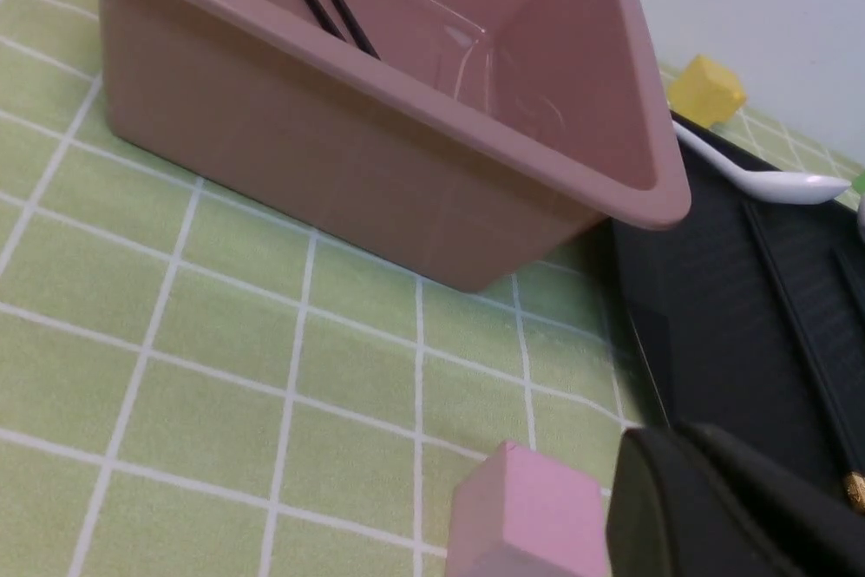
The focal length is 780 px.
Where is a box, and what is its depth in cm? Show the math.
Pixel: (370, 160)
Endpoints: (112, 129), (673, 129)
Size in pixels = 673 - 112 = 561 px
Real size ~ 20.9 cm
Depth = focal length * real size / size in pixels = 780 * 20.9 / 561 = 29.1 cm
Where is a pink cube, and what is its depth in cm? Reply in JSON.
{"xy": [526, 525], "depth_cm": 21.8}
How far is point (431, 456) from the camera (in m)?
0.261
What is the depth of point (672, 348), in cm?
35.9
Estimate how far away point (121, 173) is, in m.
0.280
